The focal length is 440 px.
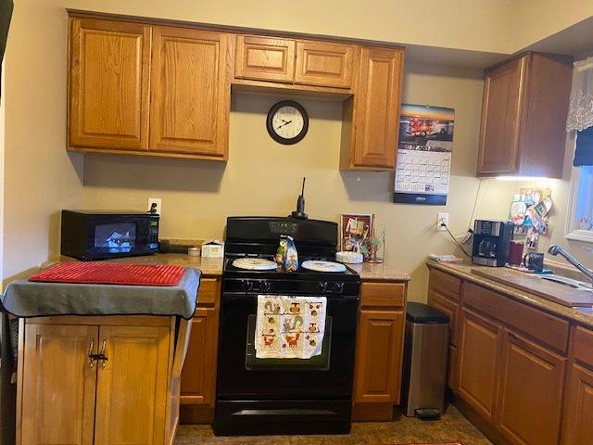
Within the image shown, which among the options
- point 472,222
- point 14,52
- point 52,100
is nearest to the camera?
point 14,52

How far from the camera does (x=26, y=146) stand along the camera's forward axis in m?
2.03

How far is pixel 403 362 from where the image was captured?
8.89 feet

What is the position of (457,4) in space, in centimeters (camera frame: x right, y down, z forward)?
(98, -133, 271)

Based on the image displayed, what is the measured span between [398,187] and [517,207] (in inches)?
32.8

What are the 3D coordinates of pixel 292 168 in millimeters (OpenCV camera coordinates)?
(-28, -365, 2990)

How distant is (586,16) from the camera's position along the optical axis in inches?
87.2

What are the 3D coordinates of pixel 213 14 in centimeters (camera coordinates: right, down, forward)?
(-47, -118, 252)

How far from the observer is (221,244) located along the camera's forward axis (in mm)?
2723

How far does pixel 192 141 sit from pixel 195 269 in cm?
82

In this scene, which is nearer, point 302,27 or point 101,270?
point 101,270

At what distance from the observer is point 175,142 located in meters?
2.60

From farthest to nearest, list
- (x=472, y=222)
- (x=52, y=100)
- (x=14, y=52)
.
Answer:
(x=472, y=222) > (x=52, y=100) > (x=14, y=52)

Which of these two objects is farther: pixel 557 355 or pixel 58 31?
pixel 58 31

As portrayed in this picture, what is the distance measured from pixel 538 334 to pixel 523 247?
0.94 meters

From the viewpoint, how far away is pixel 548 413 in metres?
1.97

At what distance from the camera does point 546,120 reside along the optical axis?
2701mm

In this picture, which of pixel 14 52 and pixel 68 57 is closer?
pixel 14 52

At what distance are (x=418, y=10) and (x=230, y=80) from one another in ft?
3.96

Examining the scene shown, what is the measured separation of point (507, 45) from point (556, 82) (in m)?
0.37

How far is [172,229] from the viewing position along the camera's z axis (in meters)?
2.92

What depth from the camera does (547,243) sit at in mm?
2818

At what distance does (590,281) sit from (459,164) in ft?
3.68
